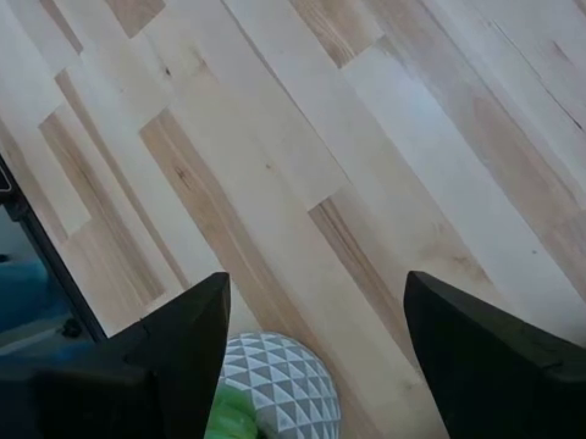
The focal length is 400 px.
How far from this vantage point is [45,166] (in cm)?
38.8

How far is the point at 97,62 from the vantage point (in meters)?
0.372

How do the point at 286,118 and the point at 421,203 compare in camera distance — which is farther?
the point at 286,118

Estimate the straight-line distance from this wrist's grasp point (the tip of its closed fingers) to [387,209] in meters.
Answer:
0.220

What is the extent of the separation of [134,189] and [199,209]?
0.069 m

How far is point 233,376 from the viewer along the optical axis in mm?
239

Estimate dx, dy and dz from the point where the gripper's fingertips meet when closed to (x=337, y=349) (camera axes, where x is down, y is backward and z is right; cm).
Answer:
(8.9, -21.9, 2.9)

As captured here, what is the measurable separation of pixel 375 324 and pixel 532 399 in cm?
27.0

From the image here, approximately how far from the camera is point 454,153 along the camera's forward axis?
30.4 centimetres

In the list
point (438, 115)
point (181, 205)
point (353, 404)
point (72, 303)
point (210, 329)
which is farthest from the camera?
point (72, 303)

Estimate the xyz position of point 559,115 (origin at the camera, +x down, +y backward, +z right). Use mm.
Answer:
(-75, -288, 192)

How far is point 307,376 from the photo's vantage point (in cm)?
28.1

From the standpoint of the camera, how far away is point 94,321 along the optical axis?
38.1 cm

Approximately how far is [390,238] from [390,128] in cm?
8.7

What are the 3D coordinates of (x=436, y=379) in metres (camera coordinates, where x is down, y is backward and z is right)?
(0.036, -0.089, 0.032)

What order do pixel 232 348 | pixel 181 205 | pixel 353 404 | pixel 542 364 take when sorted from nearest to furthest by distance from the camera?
pixel 542 364 < pixel 232 348 < pixel 353 404 < pixel 181 205

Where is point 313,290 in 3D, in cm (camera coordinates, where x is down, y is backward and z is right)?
(6.0, -33.2, 1.7)

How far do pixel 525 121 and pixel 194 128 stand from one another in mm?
265

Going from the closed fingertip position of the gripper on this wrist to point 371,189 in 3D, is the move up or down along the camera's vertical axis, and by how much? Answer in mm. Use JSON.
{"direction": "up", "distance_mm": 43}

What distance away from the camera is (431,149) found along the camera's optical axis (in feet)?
1.011

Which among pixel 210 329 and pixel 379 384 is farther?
pixel 379 384

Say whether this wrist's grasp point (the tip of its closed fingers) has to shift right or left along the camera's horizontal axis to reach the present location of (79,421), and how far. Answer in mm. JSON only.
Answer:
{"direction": "left", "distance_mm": 30}

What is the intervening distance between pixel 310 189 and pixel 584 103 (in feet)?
0.677

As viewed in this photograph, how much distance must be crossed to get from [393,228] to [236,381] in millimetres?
166

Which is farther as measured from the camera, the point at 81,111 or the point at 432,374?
the point at 81,111

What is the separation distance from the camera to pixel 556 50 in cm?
28.7

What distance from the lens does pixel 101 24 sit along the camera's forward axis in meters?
0.370
